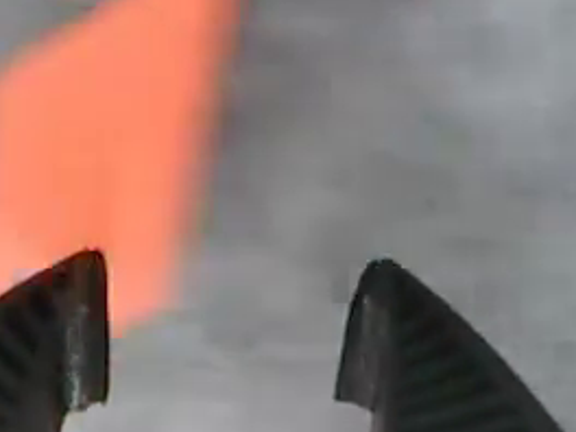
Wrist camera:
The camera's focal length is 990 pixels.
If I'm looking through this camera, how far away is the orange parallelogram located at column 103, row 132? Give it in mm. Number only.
127
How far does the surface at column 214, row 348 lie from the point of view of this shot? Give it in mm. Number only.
137
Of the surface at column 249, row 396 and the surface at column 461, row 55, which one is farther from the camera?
surface at column 249, row 396
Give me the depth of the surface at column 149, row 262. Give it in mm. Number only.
134
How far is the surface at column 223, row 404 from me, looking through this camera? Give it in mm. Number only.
141
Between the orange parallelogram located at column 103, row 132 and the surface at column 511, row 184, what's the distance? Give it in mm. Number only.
51
